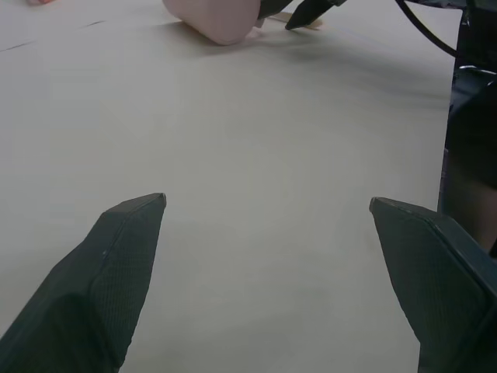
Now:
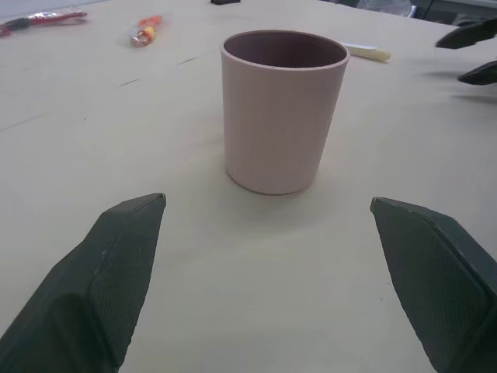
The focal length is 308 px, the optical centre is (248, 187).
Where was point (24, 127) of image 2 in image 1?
out of view
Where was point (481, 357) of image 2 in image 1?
on the gripper
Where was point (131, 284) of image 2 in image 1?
on the gripper
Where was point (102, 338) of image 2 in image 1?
on the gripper
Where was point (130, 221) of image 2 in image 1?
on the gripper
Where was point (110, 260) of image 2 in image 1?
on the gripper
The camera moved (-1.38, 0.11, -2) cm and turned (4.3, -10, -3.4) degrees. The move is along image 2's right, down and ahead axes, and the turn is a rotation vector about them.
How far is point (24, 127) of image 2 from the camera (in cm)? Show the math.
Same point in image 1: out of view, so can't triangulate
Depth by eye ≈ 27.4 cm
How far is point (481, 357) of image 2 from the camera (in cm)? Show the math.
Same point in image 1: it moves with the camera, so can't triangulate
Depth by eye ≈ 6.0 cm
